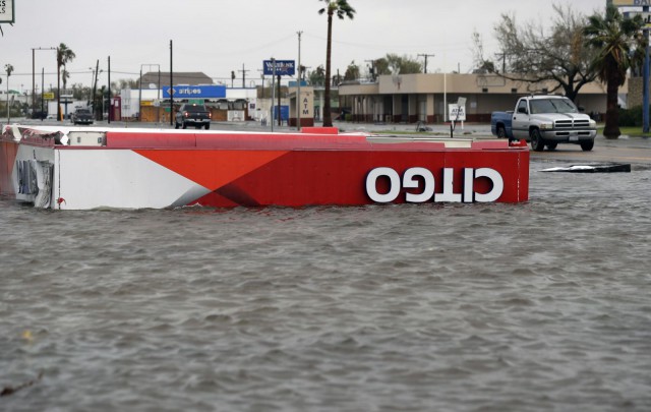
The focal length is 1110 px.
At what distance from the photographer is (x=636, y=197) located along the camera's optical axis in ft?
61.9

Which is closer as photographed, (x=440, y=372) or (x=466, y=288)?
(x=440, y=372)

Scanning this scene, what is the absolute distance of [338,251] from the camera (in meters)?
12.0

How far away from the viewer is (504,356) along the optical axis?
7176 mm

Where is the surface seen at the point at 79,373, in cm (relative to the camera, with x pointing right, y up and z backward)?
(-148, -101, -670)

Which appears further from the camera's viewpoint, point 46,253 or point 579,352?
point 46,253

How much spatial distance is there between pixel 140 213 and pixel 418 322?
7.97 metres

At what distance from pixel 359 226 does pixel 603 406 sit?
822 centimetres

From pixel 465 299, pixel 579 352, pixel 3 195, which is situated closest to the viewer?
pixel 579 352

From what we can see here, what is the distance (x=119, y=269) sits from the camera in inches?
422

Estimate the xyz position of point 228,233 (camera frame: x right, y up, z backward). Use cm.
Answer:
(-117, -33, -1340)

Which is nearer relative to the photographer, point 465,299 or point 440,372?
point 440,372

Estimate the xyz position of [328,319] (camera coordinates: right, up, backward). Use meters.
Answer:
(0.02, -0.85, -8.28)

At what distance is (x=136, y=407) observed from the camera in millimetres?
6023

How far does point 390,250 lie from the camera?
12031 mm

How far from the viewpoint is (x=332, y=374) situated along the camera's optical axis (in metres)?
6.70

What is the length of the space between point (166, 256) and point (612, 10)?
2006 inches

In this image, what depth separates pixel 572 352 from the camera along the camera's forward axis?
732cm

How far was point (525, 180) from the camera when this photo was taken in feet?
56.3

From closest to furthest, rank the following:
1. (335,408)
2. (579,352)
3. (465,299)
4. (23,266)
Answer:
1. (335,408)
2. (579,352)
3. (465,299)
4. (23,266)

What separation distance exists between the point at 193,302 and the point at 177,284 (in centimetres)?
92

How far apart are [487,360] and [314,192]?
9477mm

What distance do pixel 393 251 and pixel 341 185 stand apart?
4.58 m
